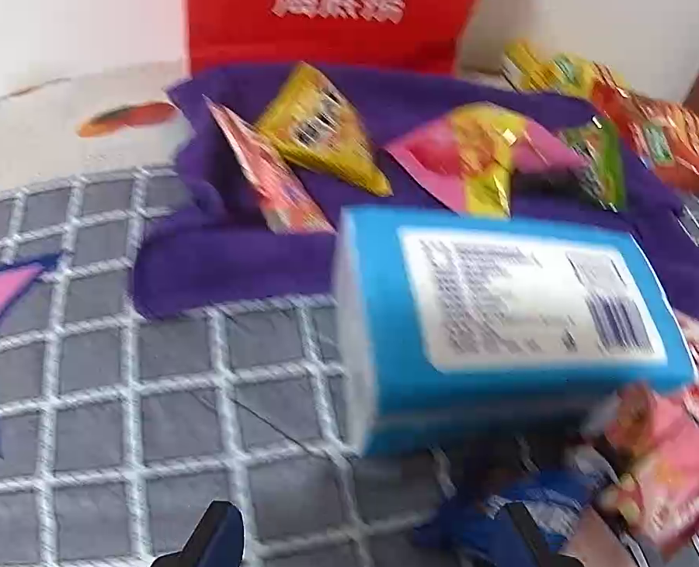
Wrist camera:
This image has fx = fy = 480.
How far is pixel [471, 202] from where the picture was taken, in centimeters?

~27.4 centimeters

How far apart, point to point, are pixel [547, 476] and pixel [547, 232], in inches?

~4.4 inches

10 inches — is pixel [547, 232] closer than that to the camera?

yes

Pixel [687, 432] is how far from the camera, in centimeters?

~15.2 centimeters

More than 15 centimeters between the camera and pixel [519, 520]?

no

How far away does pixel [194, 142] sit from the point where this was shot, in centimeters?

~26.0 centimeters

